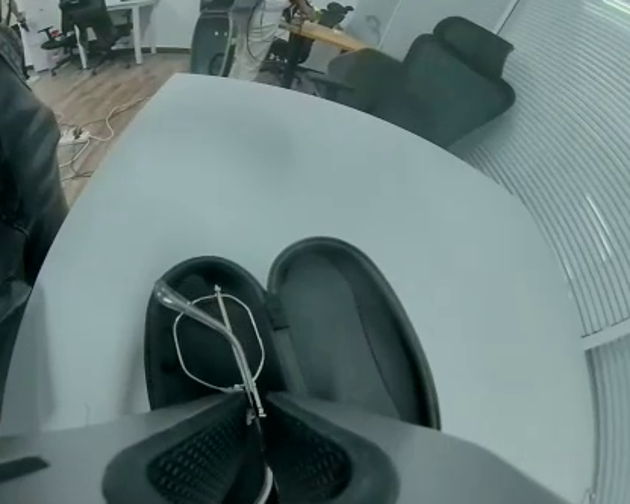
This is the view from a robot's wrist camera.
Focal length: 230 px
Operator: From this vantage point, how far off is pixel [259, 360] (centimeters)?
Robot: Approximately 10.4 centimeters
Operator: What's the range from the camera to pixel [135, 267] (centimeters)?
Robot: Approximately 12.2 centimeters
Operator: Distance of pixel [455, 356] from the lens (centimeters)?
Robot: Approximately 19.1 centimeters
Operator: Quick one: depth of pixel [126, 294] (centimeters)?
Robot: Approximately 11.1 centimeters
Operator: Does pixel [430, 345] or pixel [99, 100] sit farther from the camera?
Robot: Pixel [99, 100]
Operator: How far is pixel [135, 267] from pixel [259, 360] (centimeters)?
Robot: Approximately 10.5 centimeters
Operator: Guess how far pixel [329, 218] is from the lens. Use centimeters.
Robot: Approximately 21.4 centimeters
